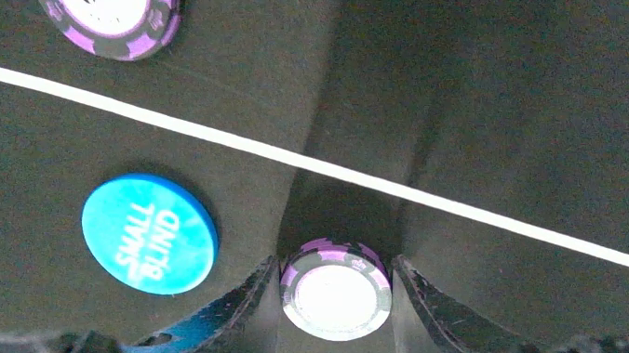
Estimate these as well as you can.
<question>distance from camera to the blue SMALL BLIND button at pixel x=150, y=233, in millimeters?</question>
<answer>148 mm</answer>
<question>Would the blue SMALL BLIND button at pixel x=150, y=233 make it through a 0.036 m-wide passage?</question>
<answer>No</answer>
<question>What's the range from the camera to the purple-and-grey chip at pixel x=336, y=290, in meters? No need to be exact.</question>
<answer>0.14 m</answer>
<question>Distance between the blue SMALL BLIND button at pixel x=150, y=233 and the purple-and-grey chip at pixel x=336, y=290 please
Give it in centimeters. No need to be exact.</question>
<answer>7 cm</answer>
